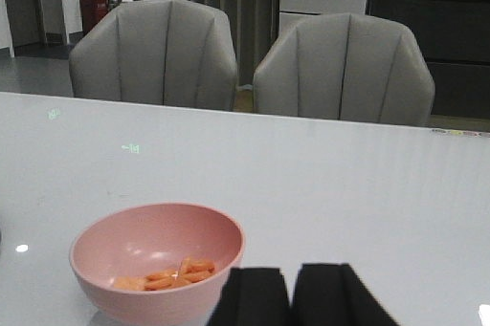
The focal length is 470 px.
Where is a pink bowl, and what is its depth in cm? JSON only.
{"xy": [143, 240], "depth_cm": 42.7}
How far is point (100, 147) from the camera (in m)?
0.72
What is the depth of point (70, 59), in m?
1.30
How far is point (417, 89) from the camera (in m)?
1.21
